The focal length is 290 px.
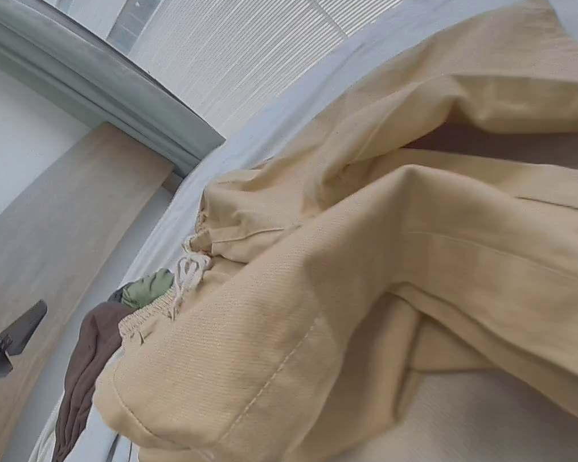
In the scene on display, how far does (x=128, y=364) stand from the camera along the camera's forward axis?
0.068m

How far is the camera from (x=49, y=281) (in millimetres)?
725

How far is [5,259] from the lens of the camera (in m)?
0.657

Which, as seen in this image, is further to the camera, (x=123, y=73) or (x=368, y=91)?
(x=123, y=73)

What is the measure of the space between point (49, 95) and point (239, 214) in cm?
147.8

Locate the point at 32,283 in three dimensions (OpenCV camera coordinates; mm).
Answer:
(-772, 117, 685)

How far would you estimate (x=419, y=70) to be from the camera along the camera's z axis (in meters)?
0.231

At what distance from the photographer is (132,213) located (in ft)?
3.502

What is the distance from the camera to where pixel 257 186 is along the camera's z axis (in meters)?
0.288

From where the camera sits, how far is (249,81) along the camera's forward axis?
3.647 feet

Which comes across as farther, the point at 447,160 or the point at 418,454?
the point at 447,160

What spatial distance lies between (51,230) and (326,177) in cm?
103.8

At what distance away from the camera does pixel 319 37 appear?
0.981m

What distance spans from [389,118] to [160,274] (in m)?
0.404

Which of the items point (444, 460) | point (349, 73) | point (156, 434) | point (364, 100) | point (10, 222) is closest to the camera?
point (156, 434)

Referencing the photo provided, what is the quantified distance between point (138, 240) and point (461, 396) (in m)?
1.142

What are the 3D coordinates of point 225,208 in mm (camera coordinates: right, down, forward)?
(-58, -22, 274)

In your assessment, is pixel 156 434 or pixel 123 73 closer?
pixel 156 434

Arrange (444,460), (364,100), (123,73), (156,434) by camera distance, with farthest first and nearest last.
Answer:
(123,73), (364,100), (444,460), (156,434)

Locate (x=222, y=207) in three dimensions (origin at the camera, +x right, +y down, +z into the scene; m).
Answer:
(-0.062, -0.024, 0.282)

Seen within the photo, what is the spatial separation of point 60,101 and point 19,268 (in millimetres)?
860

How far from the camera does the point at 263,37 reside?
100.6cm

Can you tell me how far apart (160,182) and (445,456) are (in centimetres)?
134.7
